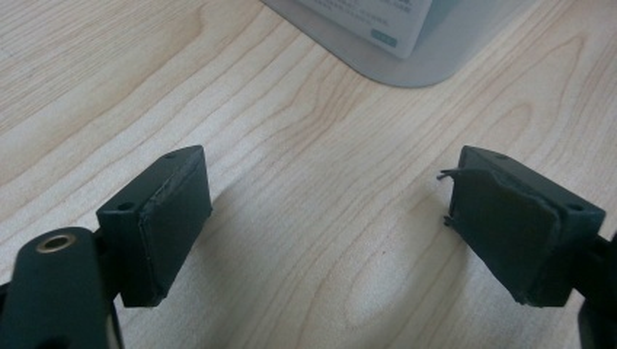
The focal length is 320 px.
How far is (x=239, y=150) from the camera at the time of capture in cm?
10.8

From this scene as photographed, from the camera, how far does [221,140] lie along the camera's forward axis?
0.110 meters

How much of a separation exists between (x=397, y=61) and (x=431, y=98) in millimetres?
20

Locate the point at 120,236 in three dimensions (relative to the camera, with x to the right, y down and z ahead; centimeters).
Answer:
(-3.6, 1.2, 6.1)

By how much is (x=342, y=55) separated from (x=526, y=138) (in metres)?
0.074

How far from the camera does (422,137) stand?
0.111 meters

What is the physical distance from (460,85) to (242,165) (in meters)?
0.088

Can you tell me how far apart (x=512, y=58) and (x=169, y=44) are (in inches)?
5.54

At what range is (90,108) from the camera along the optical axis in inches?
4.53

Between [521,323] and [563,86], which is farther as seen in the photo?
[563,86]

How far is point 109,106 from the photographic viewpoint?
115 millimetres

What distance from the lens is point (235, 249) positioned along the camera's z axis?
0.309 ft

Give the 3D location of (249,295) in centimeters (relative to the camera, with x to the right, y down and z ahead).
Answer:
(-1.6, 3.5, 8.9)

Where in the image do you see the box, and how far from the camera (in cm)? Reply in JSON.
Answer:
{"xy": [393, 37], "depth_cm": 11.6}

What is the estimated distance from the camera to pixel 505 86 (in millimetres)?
122

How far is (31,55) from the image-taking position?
0.125 metres

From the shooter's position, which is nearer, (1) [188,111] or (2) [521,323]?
(2) [521,323]
